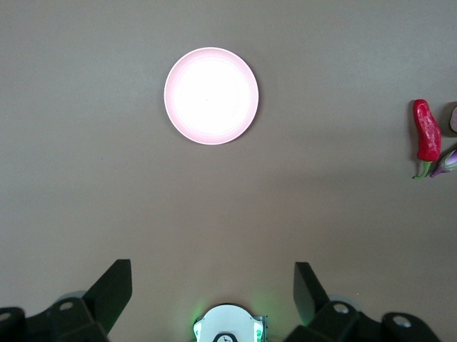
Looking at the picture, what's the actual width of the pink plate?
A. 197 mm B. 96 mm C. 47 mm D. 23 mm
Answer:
A
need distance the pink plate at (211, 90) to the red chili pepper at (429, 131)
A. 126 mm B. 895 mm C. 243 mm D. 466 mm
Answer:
D
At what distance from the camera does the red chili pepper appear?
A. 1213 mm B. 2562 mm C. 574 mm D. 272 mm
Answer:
C
